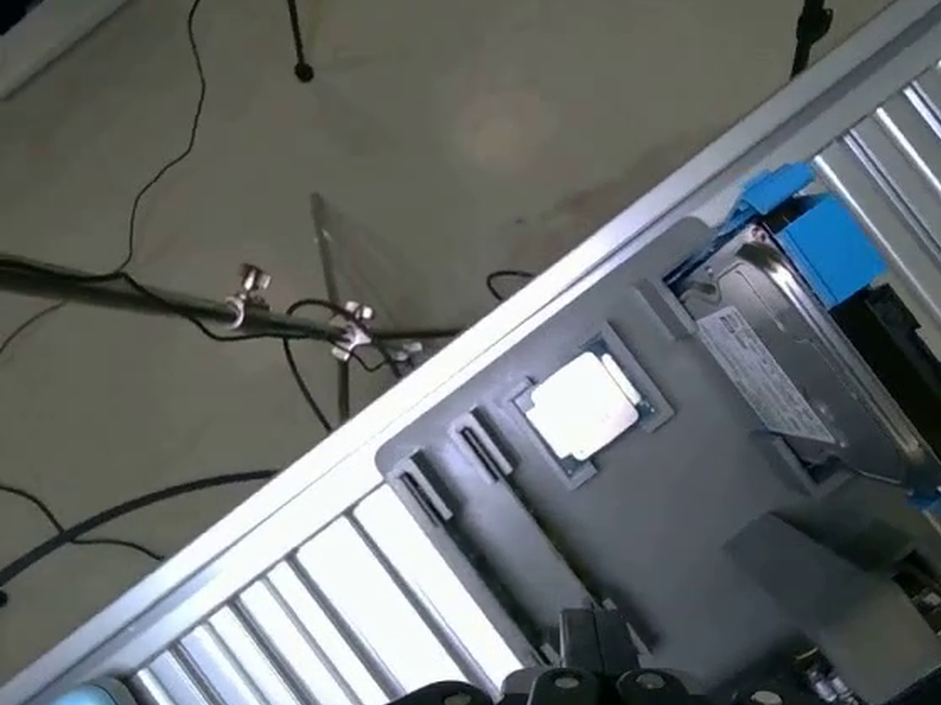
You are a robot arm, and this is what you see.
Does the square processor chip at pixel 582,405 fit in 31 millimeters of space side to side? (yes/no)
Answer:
no
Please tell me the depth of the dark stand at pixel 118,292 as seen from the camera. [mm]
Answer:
362 millimeters.
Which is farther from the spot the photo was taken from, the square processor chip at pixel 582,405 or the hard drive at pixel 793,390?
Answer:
That would be the square processor chip.
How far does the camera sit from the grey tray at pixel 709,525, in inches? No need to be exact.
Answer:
Close to 13 inches.
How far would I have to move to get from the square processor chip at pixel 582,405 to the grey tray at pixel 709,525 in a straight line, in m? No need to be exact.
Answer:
approx 0.09 meters
